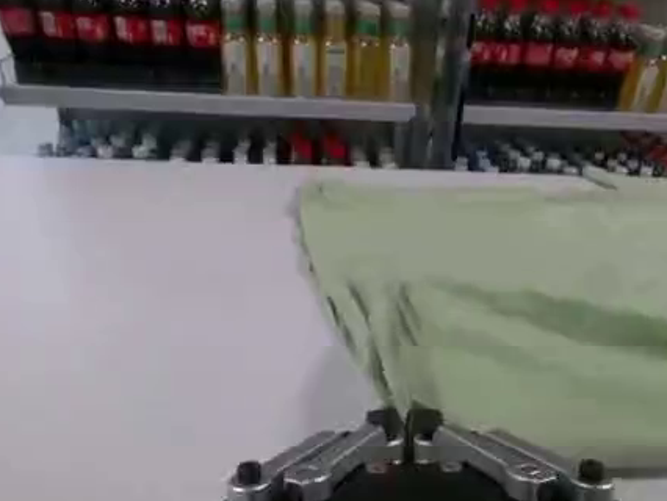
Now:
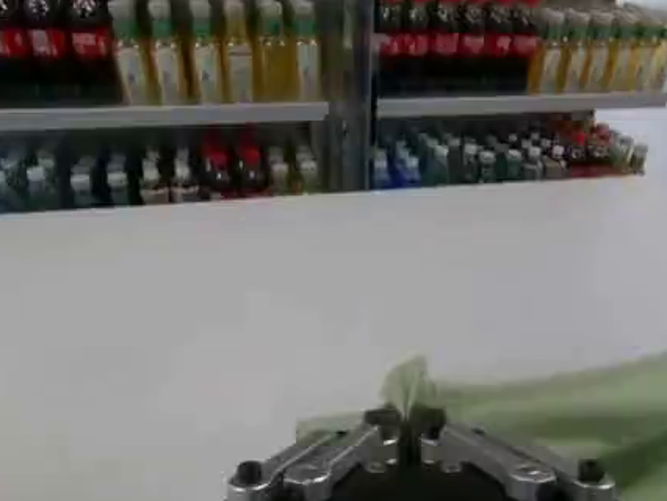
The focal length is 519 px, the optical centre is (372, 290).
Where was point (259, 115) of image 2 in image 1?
[347, 111]
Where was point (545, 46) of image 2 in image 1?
[642, 63]
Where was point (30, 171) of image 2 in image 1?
[135, 149]
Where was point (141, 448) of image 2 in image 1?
[229, 350]
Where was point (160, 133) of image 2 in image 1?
[253, 126]
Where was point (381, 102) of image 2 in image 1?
[467, 108]
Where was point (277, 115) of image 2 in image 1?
[365, 113]
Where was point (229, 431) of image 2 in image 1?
[309, 347]
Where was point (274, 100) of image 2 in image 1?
[364, 99]
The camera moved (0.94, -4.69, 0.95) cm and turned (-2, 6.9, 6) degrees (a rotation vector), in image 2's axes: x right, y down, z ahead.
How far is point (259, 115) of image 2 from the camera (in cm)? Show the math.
Match in image 1: (347, 111)
Lens distortion: small
Without the rotation = (347, 111) rotated by (2, -6.9, -6) degrees = (263, 95)
Shift in y = 95 - 115 = -20 px
Pixels from centre = 95 - 290 = -195 px
Depth = (focal length × move down - pixels from centre × move ahead) / shift = (519 × (-4.69) - (-195) × 0.95) / (-20) = (-2434.11 - (-185.25)) / (-20) = -2248.86 / (-20) = 112.4 cm
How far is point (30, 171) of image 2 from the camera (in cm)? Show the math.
Match in image 1: (135, 149)
Lens distortion: small
Without the rotation = (135, 149) rotated by (2, -6.9, -6) degrees = (36, 150)
Shift in y = 150 - 171 = -21 px
Pixels from centre = 150 - 290 = -140 px
Depth = (focal length × move down - pixels from centre × move ahead) / shift = (519 × (-4.69) - (-140) × 0.95) / (-21) = (-2434.11 - (-133)) / (-21) = -2301.11 / (-21) = 109.6 cm
